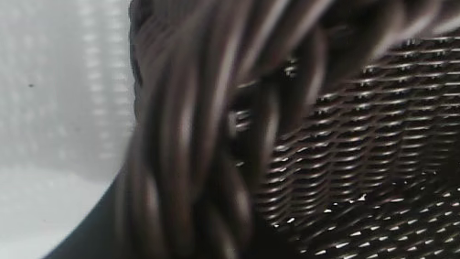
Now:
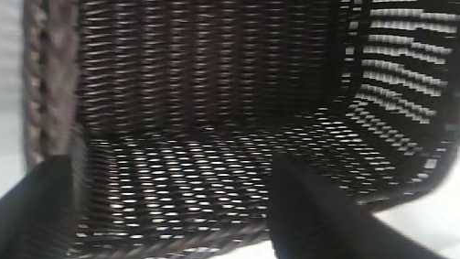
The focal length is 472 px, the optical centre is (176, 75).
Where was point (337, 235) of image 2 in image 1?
on the gripper
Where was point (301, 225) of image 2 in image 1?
on the gripper
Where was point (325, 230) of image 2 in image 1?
on the gripper
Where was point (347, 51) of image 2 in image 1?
out of view
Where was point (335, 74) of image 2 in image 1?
out of view
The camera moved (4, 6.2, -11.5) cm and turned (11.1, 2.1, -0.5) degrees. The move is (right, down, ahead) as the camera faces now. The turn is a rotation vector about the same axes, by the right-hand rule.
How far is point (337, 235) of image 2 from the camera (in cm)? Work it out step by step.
Match in image 1: it moves with the camera, so can't triangulate
Estimated depth ~ 8.3 cm
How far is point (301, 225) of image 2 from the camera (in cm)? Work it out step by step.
Match in image 1: it moves with the camera, so can't triangulate
Estimated depth ~ 10.1 cm
